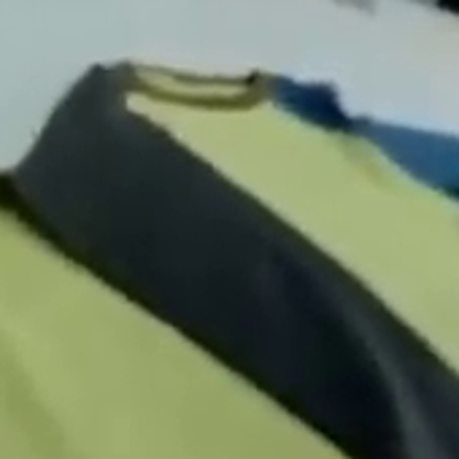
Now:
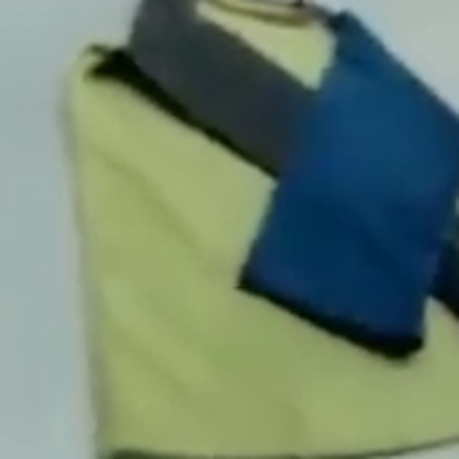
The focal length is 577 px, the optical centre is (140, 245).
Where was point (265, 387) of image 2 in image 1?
out of view
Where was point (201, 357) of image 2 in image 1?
out of view
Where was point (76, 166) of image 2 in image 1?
out of view
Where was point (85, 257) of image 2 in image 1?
out of view
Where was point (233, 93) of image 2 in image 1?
[137, 210]
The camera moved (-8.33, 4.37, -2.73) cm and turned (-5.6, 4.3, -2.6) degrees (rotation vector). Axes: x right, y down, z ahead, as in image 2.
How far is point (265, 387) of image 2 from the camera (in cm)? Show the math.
Match in image 1: out of view, so can't triangulate
Estimated depth ≈ 20.4 cm
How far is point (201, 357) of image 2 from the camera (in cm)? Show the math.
Match in image 1: out of view, so can't triangulate
Estimated depth ≈ 20.6 cm
